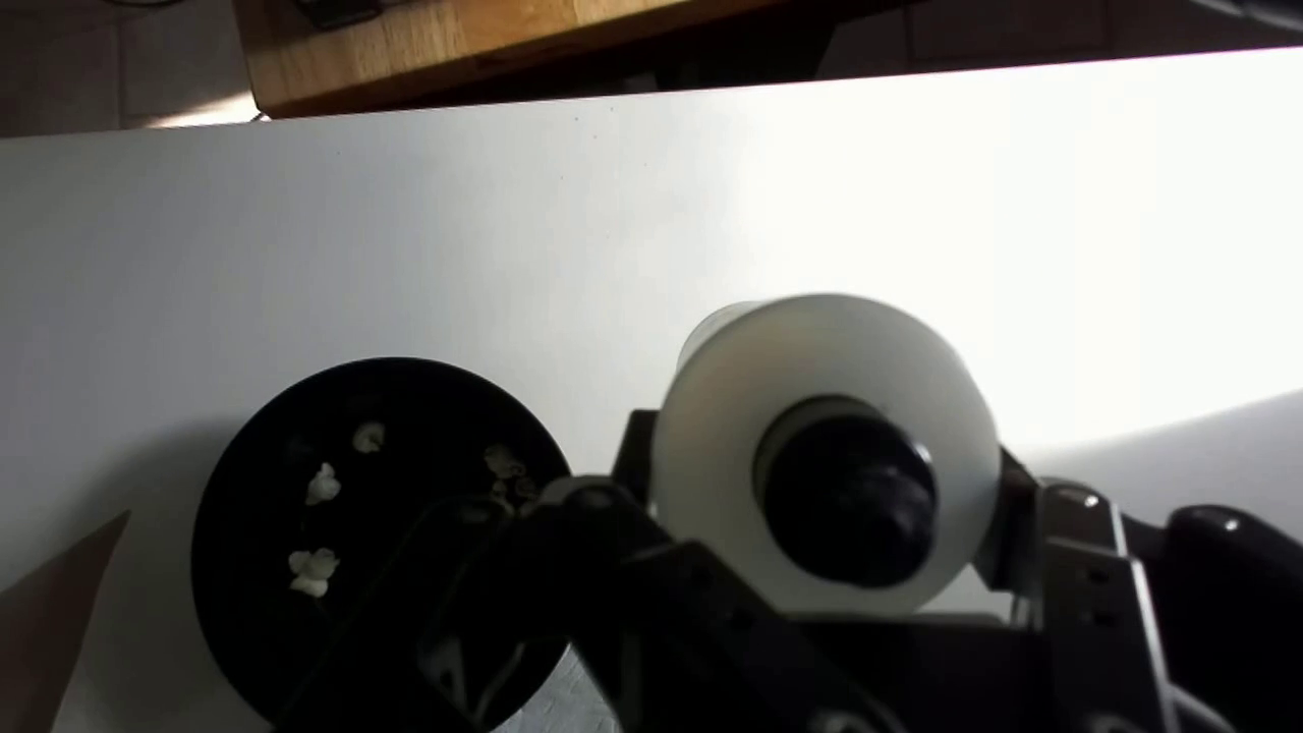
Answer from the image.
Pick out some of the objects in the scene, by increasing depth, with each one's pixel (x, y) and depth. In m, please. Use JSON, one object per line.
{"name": "popcorn piece", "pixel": [324, 487], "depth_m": 0.383}
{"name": "popcorn piece", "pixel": [503, 464], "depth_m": 0.384}
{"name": "popcorn piece", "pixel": [322, 564], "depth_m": 0.384}
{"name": "popcorn piece", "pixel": [369, 438], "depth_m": 0.385}
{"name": "black round plate", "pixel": [346, 459], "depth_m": 0.390}
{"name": "wooden board", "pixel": [412, 50], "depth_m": 0.411}

